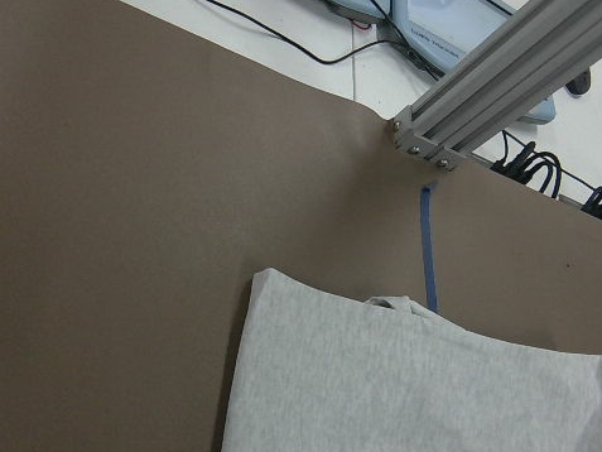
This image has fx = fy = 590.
The 3D distance between the spot at pixel (550, 336) and the spot at pixel (271, 5) comes to 18.1 in.
Checking the spot at pixel (271, 5) against the spot at pixel (171, 38), the one with less depth is the spot at pixel (171, 38).
The z-distance from the camera to the spot at pixel (42, 115) is 13.6 in.
Depth-wise, of the spot at pixel (230, 336) and the spot at pixel (263, 159), the nearer is the spot at pixel (230, 336).
The segment joining the spot at pixel (42, 115) and the spot at pixel (171, 38) has a length of 4.7 in.
Looking through the camera, the spot at pixel (550, 336) is about 19.9 in away.
